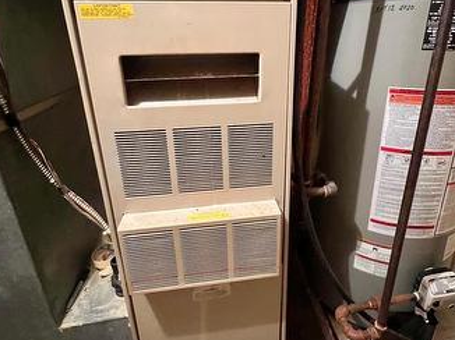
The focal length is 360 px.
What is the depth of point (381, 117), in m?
0.978
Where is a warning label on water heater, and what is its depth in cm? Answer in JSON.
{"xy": [437, 159], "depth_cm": 99.2}
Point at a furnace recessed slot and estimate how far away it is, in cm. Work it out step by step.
Location: (189, 77)
Edges: (123, 80), (258, 74)
Apparent size = sqrt((258 - 123)**2 + (80 - 74)**2) = 135 px
True size ~ 28.9 cm
Depth = focal length * true size / apparent size = 360 * 28.9 / 135 = 77.1 cm
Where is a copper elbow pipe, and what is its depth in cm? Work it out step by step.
Location: (357, 310)
Edges: (342, 329), (412, 294)
Apparent size = sqrt((412 - 342)**2 + (329 - 294)**2) = 78 px
True size ~ 22.6 cm
Depth = focal length * true size / apparent size = 360 * 22.6 / 78 = 104.3 cm
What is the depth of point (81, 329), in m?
1.002
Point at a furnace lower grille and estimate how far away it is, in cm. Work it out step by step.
Location: (201, 254)
Edges: (126, 264), (278, 244)
Apparent size = sqrt((278 - 126)**2 + (264 - 244)**2) = 153 px
True size ~ 33.7 cm
Depth = focal length * true size / apparent size = 360 * 33.7 / 153 = 79.3 cm
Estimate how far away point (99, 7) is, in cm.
66.6
